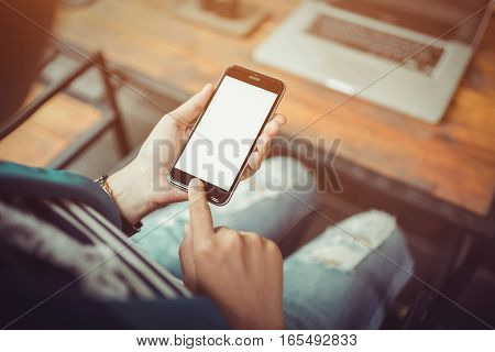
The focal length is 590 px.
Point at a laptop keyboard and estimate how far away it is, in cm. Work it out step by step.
Pixel: (377, 43)
Edges: (311, 23), (438, 61)
Size in pixels = √((438 - 311)² + (61 - 23)²) = 133 px
Physical size ≈ 26.0 cm
Distance from the camera = focal length × physical size / size in pixels = 590 × 26.0 / 133 = 115.3 cm
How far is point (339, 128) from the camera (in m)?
1.065
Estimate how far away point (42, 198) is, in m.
0.664
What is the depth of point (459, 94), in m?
1.105
